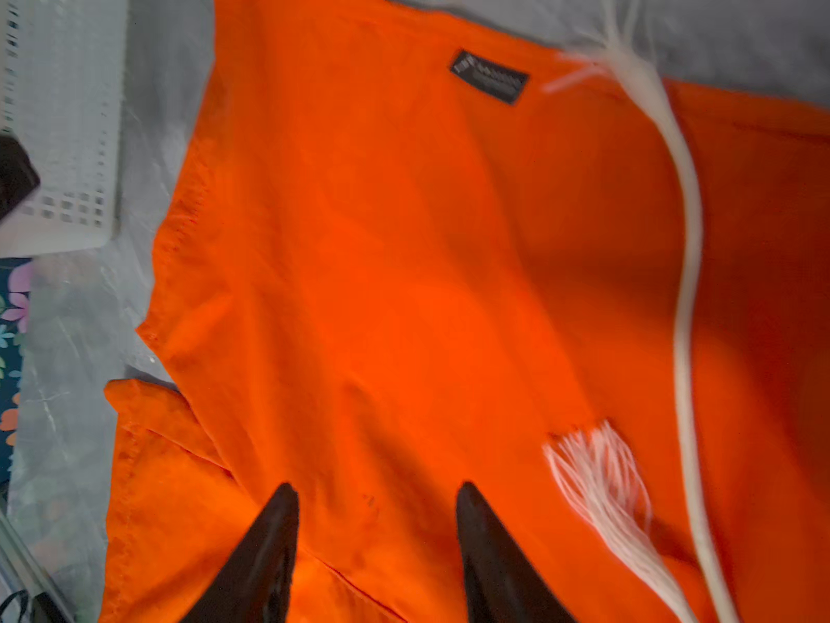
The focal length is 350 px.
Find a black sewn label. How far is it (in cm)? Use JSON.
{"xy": [493, 79], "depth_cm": 17.6}
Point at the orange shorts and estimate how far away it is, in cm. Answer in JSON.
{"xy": [417, 256], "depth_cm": 19.1}
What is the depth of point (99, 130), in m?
0.331
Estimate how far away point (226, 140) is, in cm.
26.9
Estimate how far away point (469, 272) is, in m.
0.177
